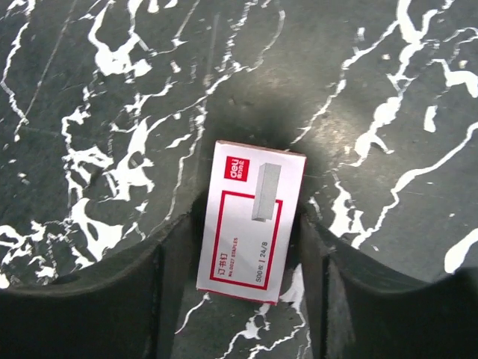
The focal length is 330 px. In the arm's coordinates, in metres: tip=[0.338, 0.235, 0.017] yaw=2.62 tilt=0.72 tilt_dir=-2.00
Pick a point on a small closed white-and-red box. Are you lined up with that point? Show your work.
Small closed white-and-red box: at (252, 217)
Spot straight below the gripper: (244, 221)
Gap right in the picture ~ 0.005 m
Gap up in the picture ~ 0.004 m
Picture right, in the arm's axes = (cos(yaw), sin(yaw)) = (cos(2.62), sin(2.62)) = (-0.867, 0.498)
Picture up, in the arm's axes = (-sin(yaw), cos(yaw)) = (-0.498, -0.867)
Move = gap right * picture right + gap up * picture up = 0.005 * (-0.867, 0.498) + 0.004 * (-0.498, -0.867) = (-0.006, -0.001) m
Goal = tip + move = (0.338, 0.235) + (-0.006, -0.001) = (0.332, 0.234) m
Length of the move = sqrt((-0.006)**2 + (-0.001)**2) = 0.006 m
Lined up (within 0.02 m)? 0.006 < 0.02, so yes
